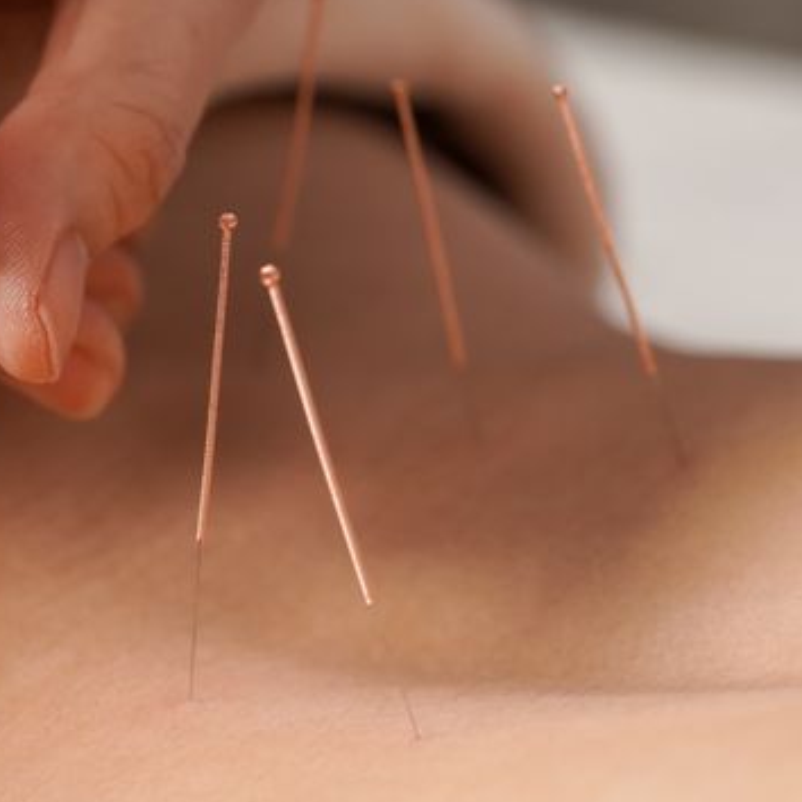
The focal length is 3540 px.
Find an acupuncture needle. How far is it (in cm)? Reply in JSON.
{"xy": [211, 438], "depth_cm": 39.0}
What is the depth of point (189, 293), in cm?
46.5
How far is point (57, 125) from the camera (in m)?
0.397
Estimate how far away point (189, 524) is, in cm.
41.5
